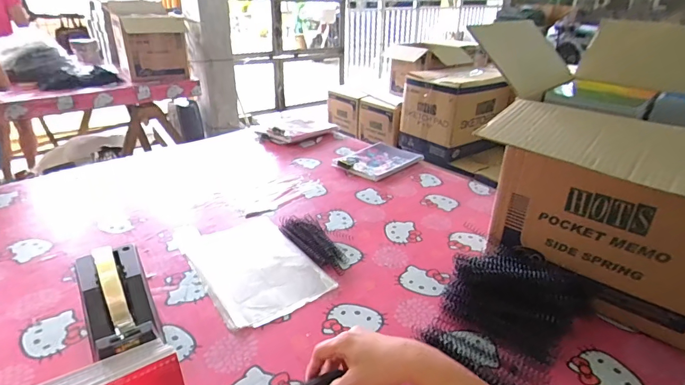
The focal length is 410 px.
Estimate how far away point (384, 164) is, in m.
1.138
